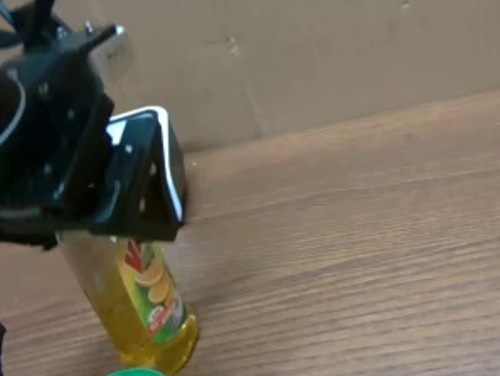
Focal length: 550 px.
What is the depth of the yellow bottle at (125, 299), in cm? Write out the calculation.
True size ~ 4.9 cm
Opposite edges: (98, 314), (171, 276)
Size in the image = sqrt((171 - 98)**2 + (314 - 276)**2) = 82 px
Depth = focal length * true size / size in the image = 550 * 4.9 / 82 = 32.9 cm
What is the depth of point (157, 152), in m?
0.29
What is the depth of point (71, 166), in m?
0.25
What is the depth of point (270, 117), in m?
0.65
